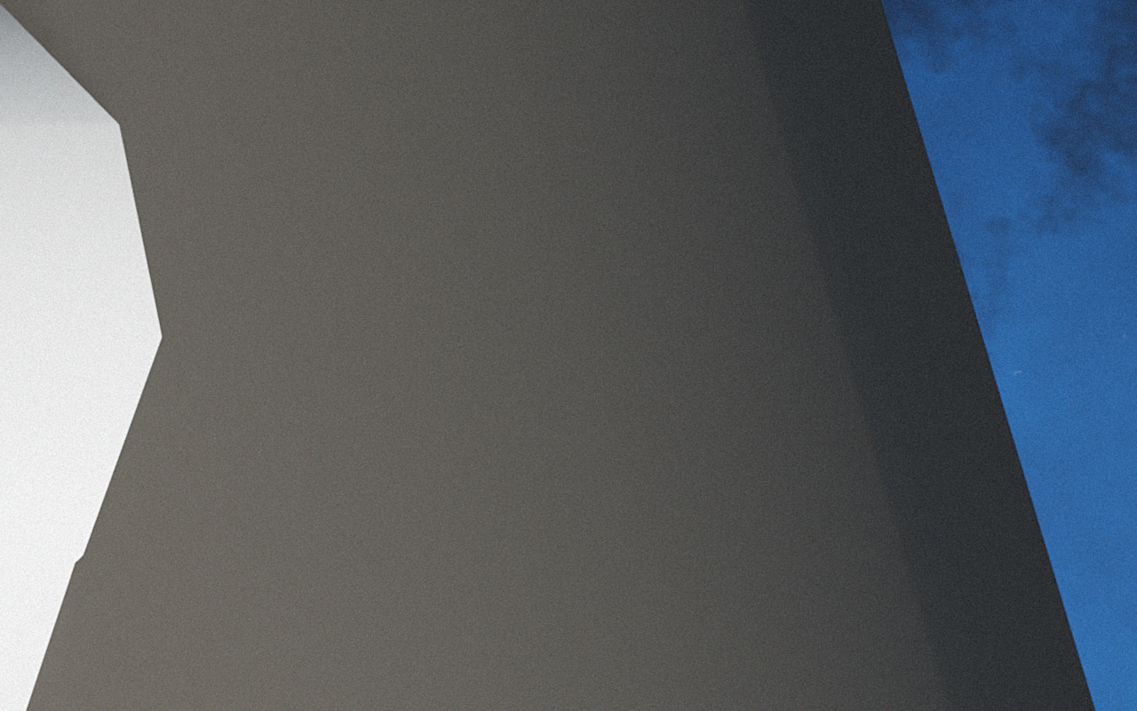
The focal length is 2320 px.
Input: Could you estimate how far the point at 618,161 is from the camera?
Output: The point at 618,161 sits 7.6 inches from the camera.
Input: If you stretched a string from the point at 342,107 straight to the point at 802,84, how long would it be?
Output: The real-world distance between the point at 342,107 and the point at 802,84 is approximately 1.7 inches.
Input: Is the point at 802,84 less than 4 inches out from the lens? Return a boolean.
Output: false
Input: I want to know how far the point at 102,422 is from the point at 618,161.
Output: The distance of the point at 102,422 from the point at 618,161 is about 1.9 inches.
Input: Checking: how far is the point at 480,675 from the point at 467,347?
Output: As the crow flies, the point at 480,675 to the point at 467,347 is 1.0 inches.
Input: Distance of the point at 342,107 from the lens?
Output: The distance from the camera to the point at 342,107 comes out to 7.5 inches.
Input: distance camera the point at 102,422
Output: The depth of the point at 102,422 is 7.6 inches.
